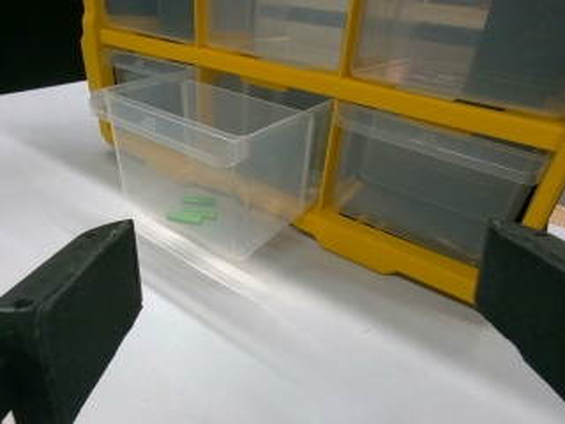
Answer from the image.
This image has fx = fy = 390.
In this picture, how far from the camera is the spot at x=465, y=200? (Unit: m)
0.228 m
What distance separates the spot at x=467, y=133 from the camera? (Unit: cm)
20.8 cm
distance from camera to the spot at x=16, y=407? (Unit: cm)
6.1 cm
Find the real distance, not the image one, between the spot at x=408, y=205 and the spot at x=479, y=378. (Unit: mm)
106 mm
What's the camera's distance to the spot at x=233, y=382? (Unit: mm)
187 mm
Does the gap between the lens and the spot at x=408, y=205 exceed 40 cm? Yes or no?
no
